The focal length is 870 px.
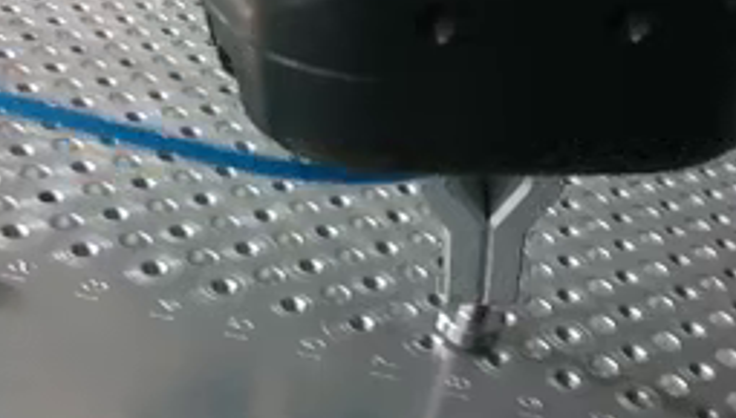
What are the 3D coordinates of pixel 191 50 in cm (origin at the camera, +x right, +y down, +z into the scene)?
(-7.4, -6.7, 37.7)

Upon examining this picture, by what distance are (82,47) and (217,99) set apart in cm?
6.2

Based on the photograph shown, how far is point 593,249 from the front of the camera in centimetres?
30.4

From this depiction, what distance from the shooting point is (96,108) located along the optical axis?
322 millimetres

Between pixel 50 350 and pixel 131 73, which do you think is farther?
pixel 131 73

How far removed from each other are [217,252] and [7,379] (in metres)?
0.073

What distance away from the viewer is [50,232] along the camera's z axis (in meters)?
0.257

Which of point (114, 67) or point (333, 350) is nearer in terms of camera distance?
point (333, 350)

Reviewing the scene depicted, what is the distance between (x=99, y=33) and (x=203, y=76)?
2.10 inches

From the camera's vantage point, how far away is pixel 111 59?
35.6 cm

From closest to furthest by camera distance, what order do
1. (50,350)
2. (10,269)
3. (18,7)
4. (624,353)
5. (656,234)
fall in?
(50,350) < (10,269) < (624,353) < (656,234) < (18,7)

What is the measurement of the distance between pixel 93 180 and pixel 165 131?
0.042 metres

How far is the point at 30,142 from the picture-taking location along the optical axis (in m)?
0.294

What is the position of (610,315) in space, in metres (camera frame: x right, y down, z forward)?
(0.076, 0.034, 0.272)

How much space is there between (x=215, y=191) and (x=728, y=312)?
17.4cm

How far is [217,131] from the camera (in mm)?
323

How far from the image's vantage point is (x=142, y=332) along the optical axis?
22.9 cm

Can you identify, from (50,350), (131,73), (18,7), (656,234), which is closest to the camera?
(50,350)

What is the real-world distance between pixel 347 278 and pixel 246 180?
0.192 ft

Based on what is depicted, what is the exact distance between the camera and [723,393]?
0.251 meters

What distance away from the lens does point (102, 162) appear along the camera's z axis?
0.292 meters

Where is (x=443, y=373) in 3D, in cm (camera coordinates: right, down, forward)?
(2.0, 4.5, 23.7)
